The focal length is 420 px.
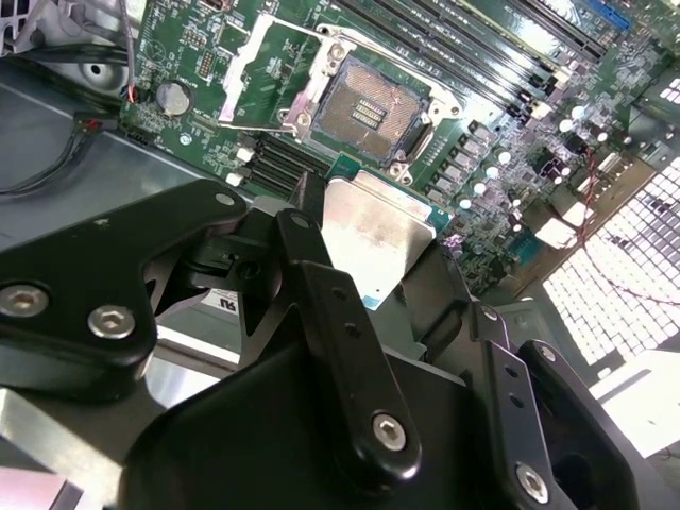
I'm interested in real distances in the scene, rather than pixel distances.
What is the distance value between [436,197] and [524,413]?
0.229 m

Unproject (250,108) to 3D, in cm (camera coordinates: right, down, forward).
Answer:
(-5.7, -9.3, 27.1)

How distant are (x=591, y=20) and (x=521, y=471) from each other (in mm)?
261

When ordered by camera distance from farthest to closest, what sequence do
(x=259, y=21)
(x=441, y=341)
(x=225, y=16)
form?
(x=225, y=16), (x=259, y=21), (x=441, y=341)

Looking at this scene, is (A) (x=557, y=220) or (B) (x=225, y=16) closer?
(B) (x=225, y=16)

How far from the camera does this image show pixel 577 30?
0.236 metres

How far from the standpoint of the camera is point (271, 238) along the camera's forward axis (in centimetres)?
10.7

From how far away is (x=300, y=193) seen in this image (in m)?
0.130

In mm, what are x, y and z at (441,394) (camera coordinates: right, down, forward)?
(21, 29, 85)

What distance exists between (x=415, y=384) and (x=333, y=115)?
0.709 feet

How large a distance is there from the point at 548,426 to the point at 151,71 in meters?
0.277

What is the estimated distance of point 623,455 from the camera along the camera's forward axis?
8.5 cm

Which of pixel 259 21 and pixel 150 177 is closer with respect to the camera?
pixel 259 21

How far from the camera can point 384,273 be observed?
157 millimetres

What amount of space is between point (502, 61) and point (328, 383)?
0.246 m

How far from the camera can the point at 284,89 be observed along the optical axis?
26.3 centimetres

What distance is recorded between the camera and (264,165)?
11.39 inches

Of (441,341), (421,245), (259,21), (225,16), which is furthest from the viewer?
(225,16)

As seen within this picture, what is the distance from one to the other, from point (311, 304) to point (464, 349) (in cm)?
4.7

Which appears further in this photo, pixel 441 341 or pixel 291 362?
pixel 441 341

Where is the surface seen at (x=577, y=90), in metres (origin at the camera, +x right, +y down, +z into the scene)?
(0.148, -0.100, 0.257)

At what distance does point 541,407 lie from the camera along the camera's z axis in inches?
4.09

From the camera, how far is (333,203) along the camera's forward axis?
142mm
